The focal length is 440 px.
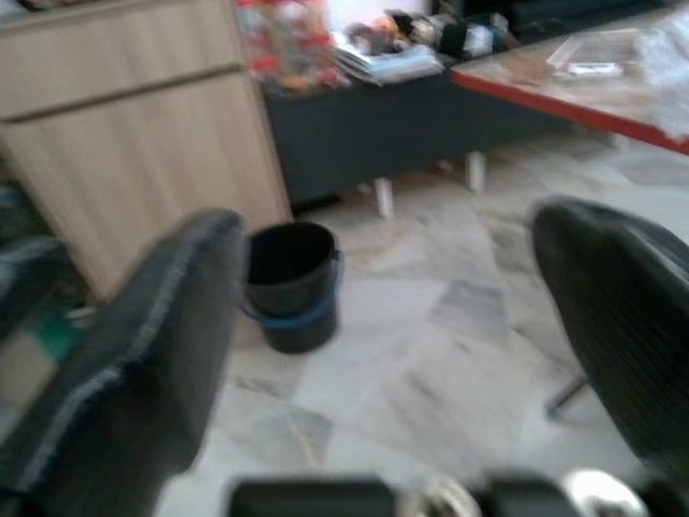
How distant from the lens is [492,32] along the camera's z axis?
53.73 inches

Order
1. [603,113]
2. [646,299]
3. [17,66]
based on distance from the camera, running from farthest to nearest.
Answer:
[17,66] > [603,113] > [646,299]

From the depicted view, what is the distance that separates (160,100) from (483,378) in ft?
3.352

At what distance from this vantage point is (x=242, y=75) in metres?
1.069

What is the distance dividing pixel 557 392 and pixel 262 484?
107.5 cm

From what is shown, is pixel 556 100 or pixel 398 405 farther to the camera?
pixel 398 405

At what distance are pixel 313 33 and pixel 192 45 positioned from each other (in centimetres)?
43.0

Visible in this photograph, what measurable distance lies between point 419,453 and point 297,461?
26.4 centimetres

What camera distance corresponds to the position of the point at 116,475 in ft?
0.242

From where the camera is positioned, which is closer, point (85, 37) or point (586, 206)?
point (586, 206)

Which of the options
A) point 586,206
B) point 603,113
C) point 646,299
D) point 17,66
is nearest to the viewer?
point 646,299

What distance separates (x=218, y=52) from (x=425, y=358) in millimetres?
904

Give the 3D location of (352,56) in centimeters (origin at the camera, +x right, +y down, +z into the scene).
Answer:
(2.9, -62.1, 136.4)

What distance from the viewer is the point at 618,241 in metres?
0.072

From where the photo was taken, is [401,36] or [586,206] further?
[401,36]

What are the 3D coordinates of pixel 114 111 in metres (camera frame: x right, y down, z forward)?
(-0.546, -0.341, 1.035)

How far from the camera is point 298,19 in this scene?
4.121 ft

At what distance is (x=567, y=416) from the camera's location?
0.925 metres

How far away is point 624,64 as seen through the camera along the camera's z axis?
0.552 meters

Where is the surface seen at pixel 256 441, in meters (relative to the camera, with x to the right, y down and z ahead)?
(-0.201, 0.432, 1.006)

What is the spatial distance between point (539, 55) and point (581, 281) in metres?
0.707

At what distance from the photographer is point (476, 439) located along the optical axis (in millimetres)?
918

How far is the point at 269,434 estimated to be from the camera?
1.013 m
